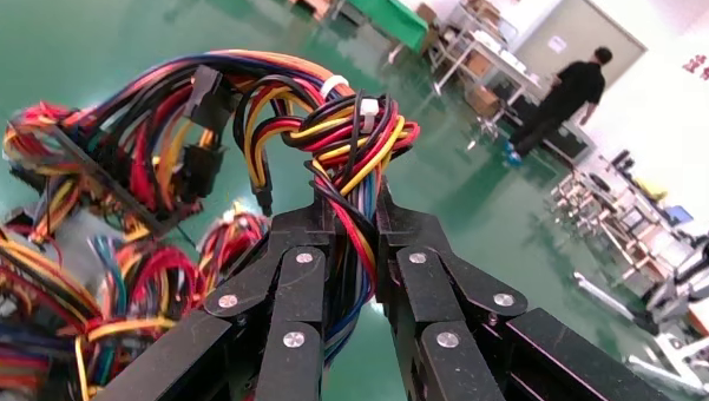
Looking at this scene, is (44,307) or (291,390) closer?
(291,390)

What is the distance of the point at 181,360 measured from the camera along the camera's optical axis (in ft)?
0.274

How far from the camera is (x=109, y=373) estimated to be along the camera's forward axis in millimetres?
207

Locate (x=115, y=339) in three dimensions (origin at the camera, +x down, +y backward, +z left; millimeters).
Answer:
(57, -204, 98)

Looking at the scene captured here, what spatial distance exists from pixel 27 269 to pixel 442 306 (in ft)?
0.638

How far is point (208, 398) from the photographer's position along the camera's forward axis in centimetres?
8.9

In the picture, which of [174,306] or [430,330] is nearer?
[430,330]

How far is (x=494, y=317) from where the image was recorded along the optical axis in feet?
0.328

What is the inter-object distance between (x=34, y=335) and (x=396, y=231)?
0.557 feet

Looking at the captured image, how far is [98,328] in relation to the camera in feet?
0.665

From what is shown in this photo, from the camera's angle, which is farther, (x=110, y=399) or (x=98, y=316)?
(x=98, y=316)

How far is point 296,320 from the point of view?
9.2 centimetres

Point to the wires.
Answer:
(332,137)

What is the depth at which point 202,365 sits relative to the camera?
86mm

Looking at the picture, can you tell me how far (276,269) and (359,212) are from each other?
0.031 m

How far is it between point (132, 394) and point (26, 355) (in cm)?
16.1

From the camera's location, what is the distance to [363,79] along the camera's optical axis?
167.38 inches

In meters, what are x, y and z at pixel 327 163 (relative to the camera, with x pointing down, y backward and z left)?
(-0.010, -0.139, 0.008)
